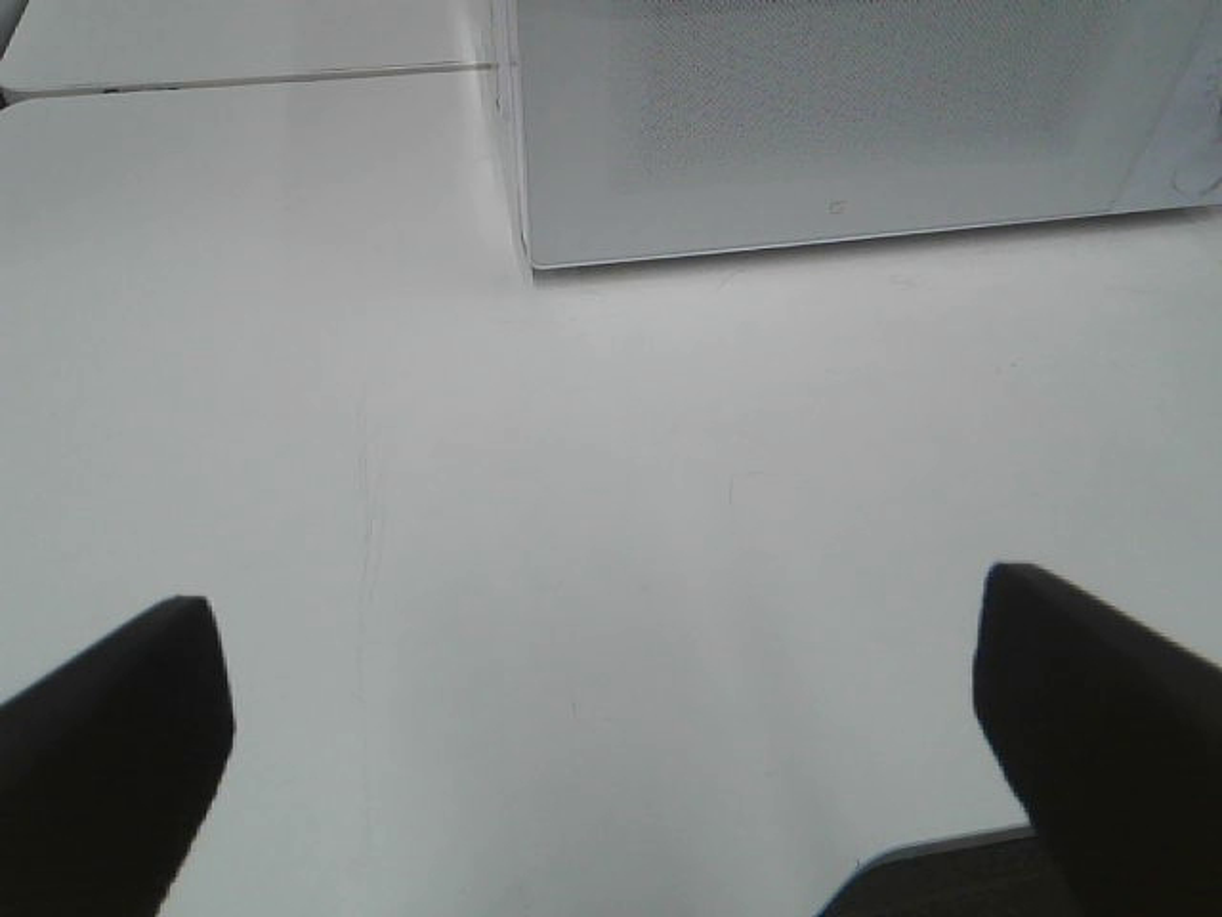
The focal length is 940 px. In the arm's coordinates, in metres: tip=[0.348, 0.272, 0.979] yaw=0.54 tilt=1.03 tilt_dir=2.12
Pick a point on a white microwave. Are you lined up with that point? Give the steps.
White microwave: at (841, 115)
Going straight down, the gripper lands: below the image
Offset right in the image ~ 0.120 m
Offset up in the image ~ 0.367 m
Image right, in the arm's axes = (cos(yaw), sin(yaw)) = (cos(0.54), sin(0.54)) = (0.858, 0.514)
Image up, in the arm's axes = (-sin(yaw), cos(yaw)) = (-0.514, 0.858)
Move = offset right * image right + offset up * image up = 0.120 * (0.858, 0.514) + 0.367 * (-0.514, 0.858) = (-0.086, 0.377) m
Target = tip + move = (0.348, 0.272) + (-0.086, 0.377) = (0.262, 0.649) m
Length of the move = sqrt((-0.086)**2 + 0.377**2) = 0.387 m
Lined up (within 0.02 m)? 0.387 >= 0.02, so no
